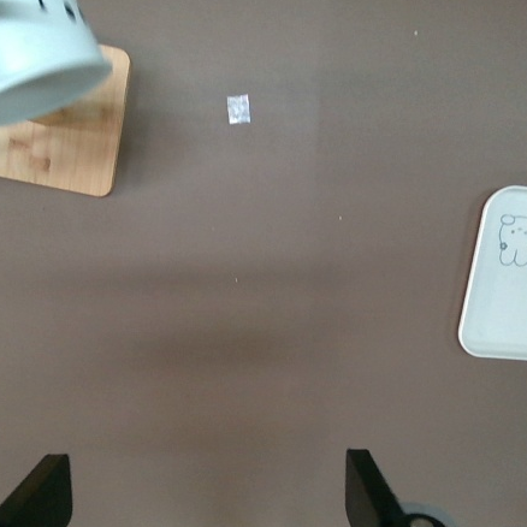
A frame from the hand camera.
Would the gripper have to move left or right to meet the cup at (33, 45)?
left
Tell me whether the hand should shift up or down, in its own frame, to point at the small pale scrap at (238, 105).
up
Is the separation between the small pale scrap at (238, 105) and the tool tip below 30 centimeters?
nope
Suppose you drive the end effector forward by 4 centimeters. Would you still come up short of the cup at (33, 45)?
yep
